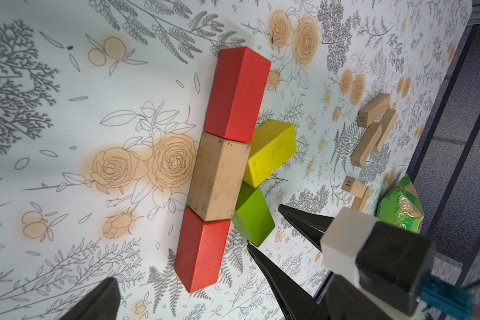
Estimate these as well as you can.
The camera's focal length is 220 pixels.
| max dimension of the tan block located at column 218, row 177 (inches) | 2.3 |
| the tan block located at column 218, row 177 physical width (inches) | 1.5 |
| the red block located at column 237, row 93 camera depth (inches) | 5.8 |
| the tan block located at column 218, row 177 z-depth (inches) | 6.1 |
